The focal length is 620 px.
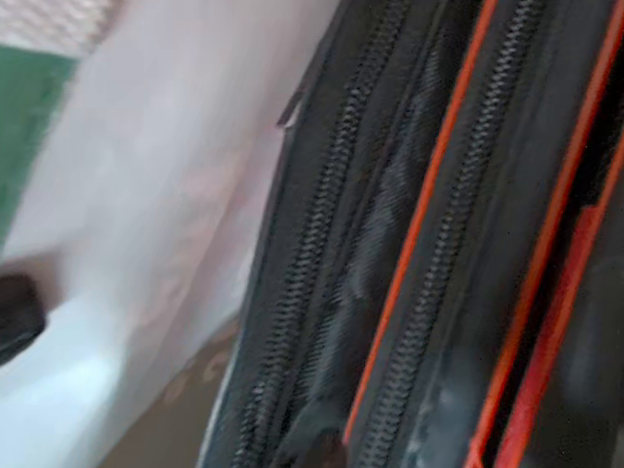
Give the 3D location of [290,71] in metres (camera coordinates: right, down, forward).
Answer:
(-0.004, -0.036, 0.149)

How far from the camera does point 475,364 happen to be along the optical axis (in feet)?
0.353

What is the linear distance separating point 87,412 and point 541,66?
0.129 metres

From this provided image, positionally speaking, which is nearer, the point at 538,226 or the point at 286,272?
the point at 538,226

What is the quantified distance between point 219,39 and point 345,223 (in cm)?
4.3

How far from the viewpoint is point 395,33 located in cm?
11.8

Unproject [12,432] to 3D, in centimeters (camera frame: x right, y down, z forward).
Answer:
(-5.9, 3.6, 15.7)

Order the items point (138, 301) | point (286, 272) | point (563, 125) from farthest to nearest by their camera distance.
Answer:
point (138, 301)
point (286, 272)
point (563, 125)

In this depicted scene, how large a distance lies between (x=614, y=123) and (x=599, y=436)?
0.047 m

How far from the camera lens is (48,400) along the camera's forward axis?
0.158 metres

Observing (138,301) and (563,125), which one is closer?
(563,125)

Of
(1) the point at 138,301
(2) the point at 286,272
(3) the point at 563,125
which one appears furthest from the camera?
(1) the point at 138,301

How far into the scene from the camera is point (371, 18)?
12.0 centimetres

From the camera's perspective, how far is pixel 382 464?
0.119 metres

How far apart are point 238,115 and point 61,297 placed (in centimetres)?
4.7

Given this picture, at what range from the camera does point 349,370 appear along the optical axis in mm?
133

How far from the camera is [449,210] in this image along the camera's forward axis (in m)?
0.109

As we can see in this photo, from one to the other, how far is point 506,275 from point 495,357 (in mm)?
13

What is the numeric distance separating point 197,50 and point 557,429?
0.092 meters

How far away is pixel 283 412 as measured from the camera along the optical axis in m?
0.145

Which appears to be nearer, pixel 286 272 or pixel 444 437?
pixel 444 437

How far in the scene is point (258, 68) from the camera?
14.2cm

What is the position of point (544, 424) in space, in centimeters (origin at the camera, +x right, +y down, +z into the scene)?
(3.8, 2.9, 10.1)
